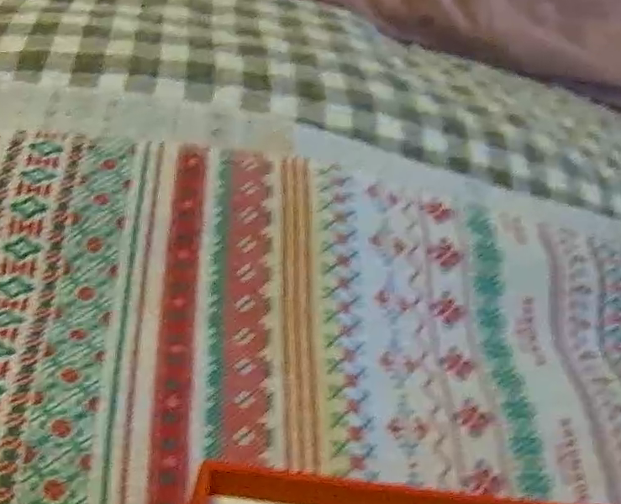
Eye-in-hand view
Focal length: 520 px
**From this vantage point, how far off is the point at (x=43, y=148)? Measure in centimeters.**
~27.2 centimeters.

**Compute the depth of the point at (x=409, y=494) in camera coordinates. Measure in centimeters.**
~15.2 centimeters.

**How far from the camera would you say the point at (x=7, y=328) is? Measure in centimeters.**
~21.4 centimeters.

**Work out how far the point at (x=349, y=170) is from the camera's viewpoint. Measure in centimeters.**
~31.4 centimeters.

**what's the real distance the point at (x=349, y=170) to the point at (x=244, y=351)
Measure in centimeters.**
~12.3 centimeters.

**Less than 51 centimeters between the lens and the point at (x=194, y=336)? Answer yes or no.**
Yes.

